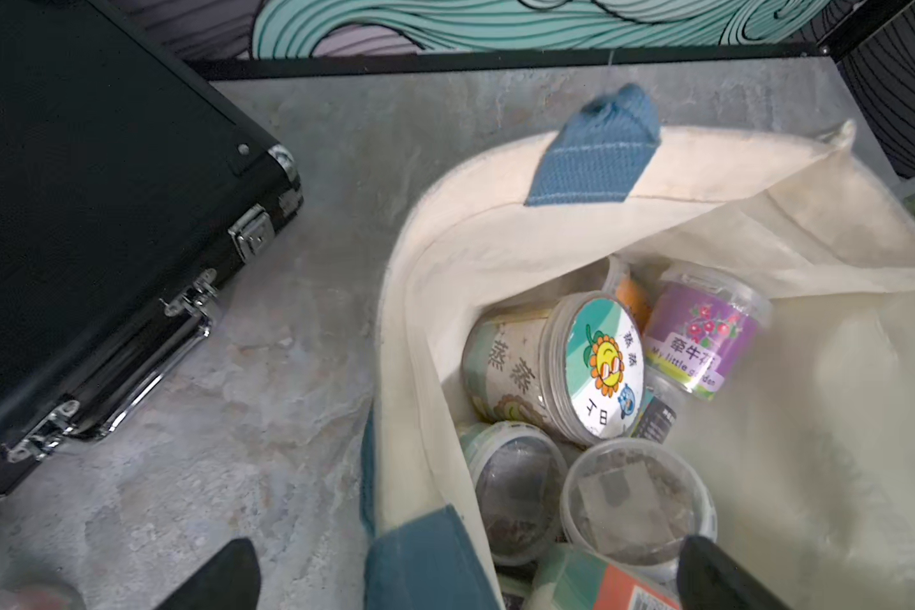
1. State the lateral offset of the black hard case at (64, 171) with respect to the gripper tips.
Left 22 cm
2. Quick one: lateral offset from the jaws to the canvas bag at (885, 446)?
Right 21 cm
3. Camera distance of the canvas bag at (885, 446)?
22 cm
4. How far is it, along the gripper's heading, from the fingertips to the black hard case at (64, 171)?
18 cm
